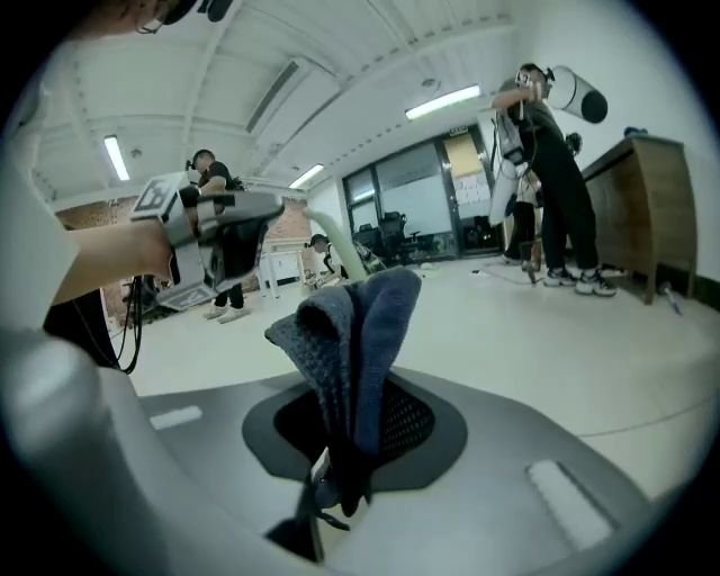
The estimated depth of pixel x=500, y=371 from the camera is 32 cm.
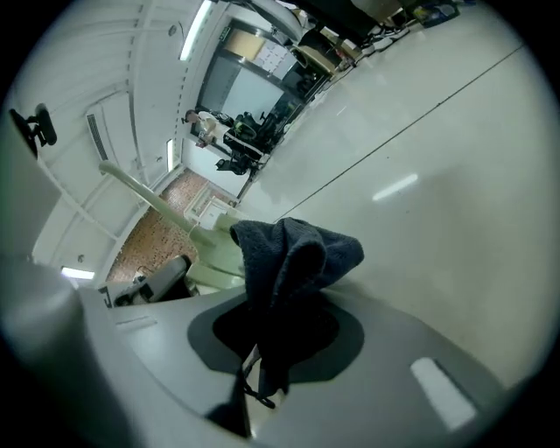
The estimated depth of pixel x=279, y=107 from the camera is 250 cm.
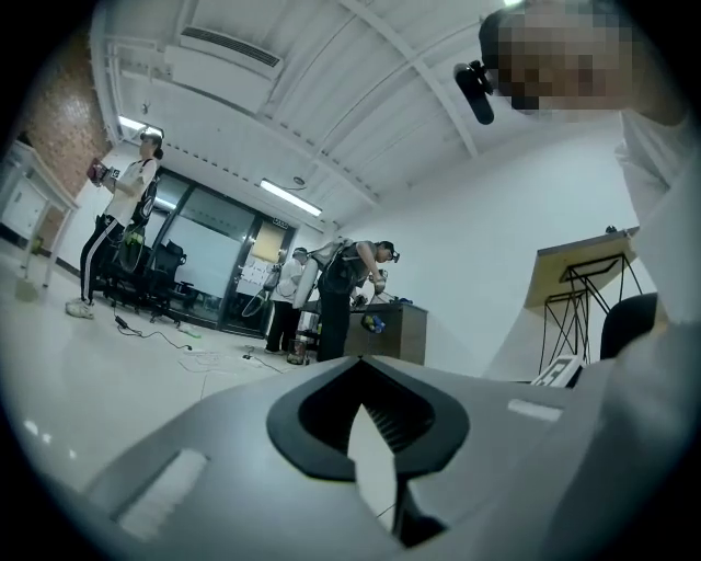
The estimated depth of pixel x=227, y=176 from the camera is 250 cm.
